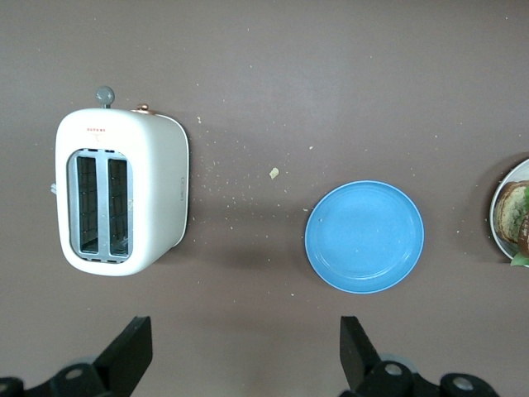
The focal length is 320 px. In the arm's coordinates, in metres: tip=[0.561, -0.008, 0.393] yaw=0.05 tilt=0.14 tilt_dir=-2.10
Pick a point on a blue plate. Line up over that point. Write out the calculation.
Blue plate: pixel (364, 235)
Where the gripper would land: (279, 190)
Error right in the image ≈ 0.147 m
Error up in the image ≈ -0.078 m
Image right, in the arm's axes = (cos(yaw), sin(yaw)) = (cos(0.05), sin(0.05)) = (0.999, 0.050)
Image up, in the arm's axes = (-sin(yaw), cos(yaw)) = (-0.050, 0.999)
Move = error right × image right + error up × image up = 0.147 × (0.999, 0.050) + (-0.078) × (-0.050, 0.999) = (0.151, -0.071) m
Goal = tip + move = (0.561, -0.008) + (0.151, -0.071) = (0.712, -0.079) m
Length of the move = √(0.151² + (-0.071)²) = 0.167 m
Already lined up (within 0.02 m)? 0.167 ≥ 0.02, so no
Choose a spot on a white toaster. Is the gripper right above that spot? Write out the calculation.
White toaster: pixel (120, 193)
Where the gripper would land: (279, 190)
Error right in the image ≈ -0.214 m
Error up in the image ≈ 0.019 m
Image right, in the arm's axes = (cos(yaw), sin(yaw)) = (cos(0.05), sin(0.05)) = (0.999, 0.050)
Image up, in the arm's axes = (-sin(yaw), cos(yaw)) = (-0.050, 0.999)
Move = error right × image right + error up × image up = -0.214 × (0.999, 0.050) + 0.019 × (-0.050, 0.999) = (-0.215, 0.008) m
Goal = tip + move = (0.561, -0.008) + (-0.215, 0.008) = (0.346, 0.000) m
Length of the move = √((-0.215)² + 0.008²) = 0.215 m
Lined up (within 0.02 m)? 0.215 ≥ 0.02, so no
